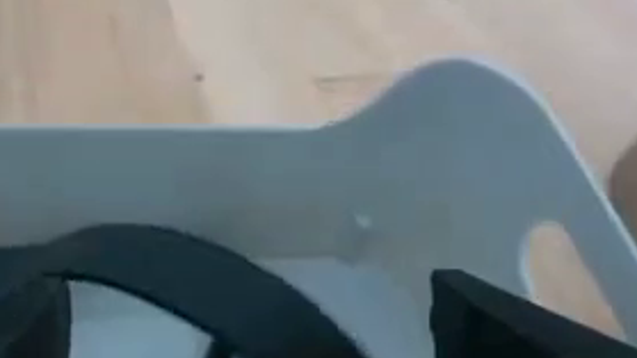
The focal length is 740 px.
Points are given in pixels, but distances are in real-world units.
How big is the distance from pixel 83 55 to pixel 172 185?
0.108 meters

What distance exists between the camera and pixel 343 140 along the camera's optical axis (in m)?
0.203

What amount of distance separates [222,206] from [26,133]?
5.9 cm

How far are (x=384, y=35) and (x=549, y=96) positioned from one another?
2.81 inches

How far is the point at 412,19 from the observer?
1.124ft

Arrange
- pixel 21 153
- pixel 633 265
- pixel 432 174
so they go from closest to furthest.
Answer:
1. pixel 633 265
2. pixel 21 153
3. pixel 432 174

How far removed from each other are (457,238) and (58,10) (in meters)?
0.189

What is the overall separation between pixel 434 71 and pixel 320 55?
4.96 inches

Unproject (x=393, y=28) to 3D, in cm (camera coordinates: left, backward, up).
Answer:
(-3.1, -33.4, 6.6)

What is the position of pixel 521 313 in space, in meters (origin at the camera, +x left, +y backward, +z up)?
(-0.023, -0.091, -0.015)

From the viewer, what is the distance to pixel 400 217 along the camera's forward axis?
21.7 cm

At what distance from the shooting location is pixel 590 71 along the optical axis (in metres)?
0.345

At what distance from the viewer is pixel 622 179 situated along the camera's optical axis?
0.942 ft

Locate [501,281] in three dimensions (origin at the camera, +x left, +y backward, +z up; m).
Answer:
(-0.043, -0.189, -0.025)

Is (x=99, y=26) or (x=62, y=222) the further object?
(x=99, y=26)

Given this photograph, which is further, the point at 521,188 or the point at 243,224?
the point at 243,224

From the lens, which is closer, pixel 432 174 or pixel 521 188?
pixel 521 188

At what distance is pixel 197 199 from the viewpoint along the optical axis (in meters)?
0.204

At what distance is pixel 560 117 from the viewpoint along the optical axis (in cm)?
31.9

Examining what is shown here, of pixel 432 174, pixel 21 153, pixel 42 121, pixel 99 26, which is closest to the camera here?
pixel 21 153

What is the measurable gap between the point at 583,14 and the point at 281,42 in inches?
6.04

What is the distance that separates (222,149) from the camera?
19.5 centimetres

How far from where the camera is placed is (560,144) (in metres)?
0.173
